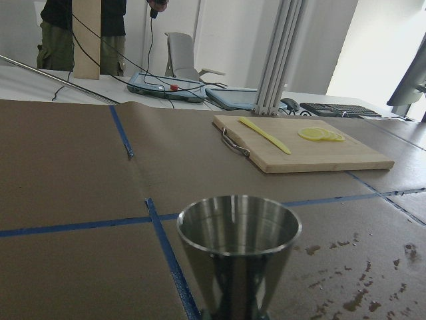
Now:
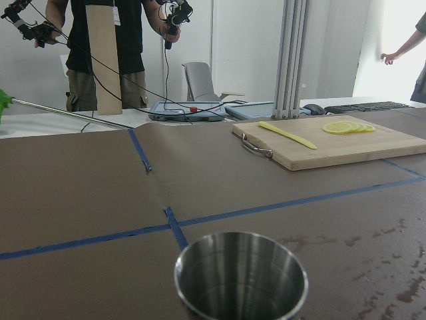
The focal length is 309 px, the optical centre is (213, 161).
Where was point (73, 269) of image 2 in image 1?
[58, 255]
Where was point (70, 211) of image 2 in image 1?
[52, 192]
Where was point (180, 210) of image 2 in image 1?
[161, 203]
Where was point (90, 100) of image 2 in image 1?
[63, 58]
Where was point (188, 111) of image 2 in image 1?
[169, 88]
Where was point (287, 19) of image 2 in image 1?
[280, 19]
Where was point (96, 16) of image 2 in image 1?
out of view
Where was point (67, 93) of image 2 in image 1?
[39, 46]
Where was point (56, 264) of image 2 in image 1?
[41, 248]
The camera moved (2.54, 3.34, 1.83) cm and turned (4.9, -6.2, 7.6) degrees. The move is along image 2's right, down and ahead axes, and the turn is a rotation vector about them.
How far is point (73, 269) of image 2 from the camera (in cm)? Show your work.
Same point in image 1: (58, 255)
Lens distortion: small
With the camera's turn undone = (58, 255) rotated by (-4.9, 6.2, -7.6) degrees = (109, 297)
Shift in x = 109 - 73 = 36 px
Pixels from centre = 109 - 213 = -104 px
Depth = (focal length * move right - pixels from centre * move ahead) / shift = (309 * 2.54 - (-104) * 1.83) / 36 = (784.86 - (-190.32)) / 36 = 975.18 / 36 = 27.1 cm
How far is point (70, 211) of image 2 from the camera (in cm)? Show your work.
Same point in image 1: (52, 192)
Lens distortion: small
With the camera's turn undone = (52, 192) rotated by (-4.9, 6.2, -7.6) degrees = (97, 235)
Shift in x = 97 - 70 = 27 px
Pixels from centre = 97 - 213 = -116 px
Depth = (focal length * move right - pixels from centre * move ahead) / shift = (309 * 2.54 - (-116) * 1.83) / 27 = (784.86 - (-212.28)) / 27 = 997.14 / 27 = 36.9 cm
